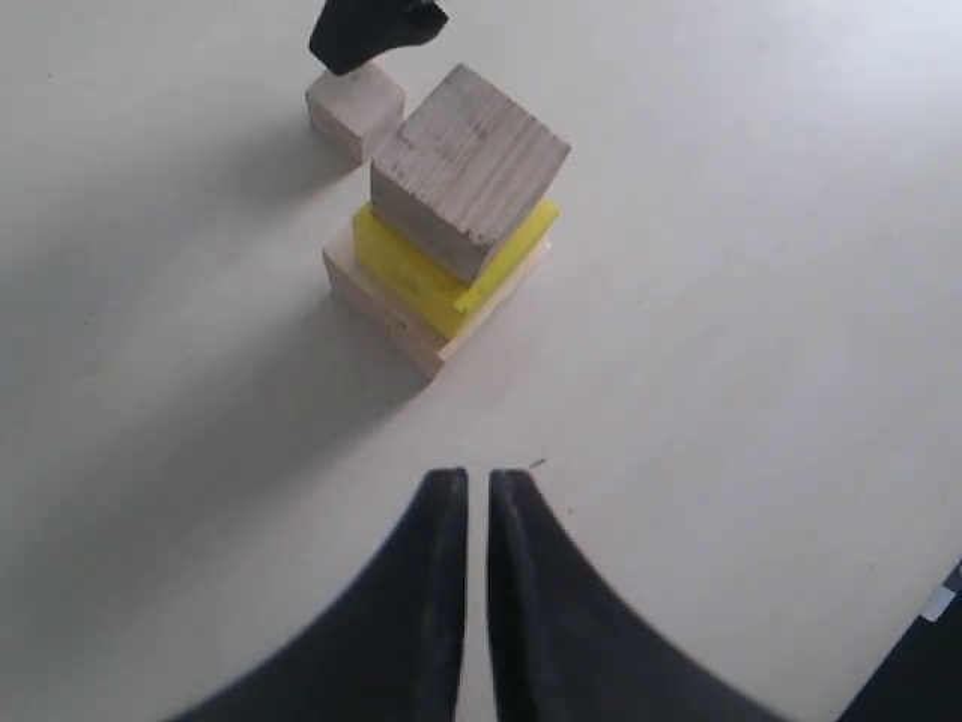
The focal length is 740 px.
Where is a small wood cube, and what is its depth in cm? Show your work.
Location: (469, 164)
Edges: (407, 240), (515, 103)
Span in the image = sqrt((515 - 407)**2 + (240 - 103)**2) = 174 px
Actual span ~ 6.3 cm
Depth = focal length * actual span / span in the image = 740 * 6.3 / 174 = 26.8 cm
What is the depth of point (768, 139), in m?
0.48
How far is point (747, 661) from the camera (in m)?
0.41
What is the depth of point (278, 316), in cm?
41.6
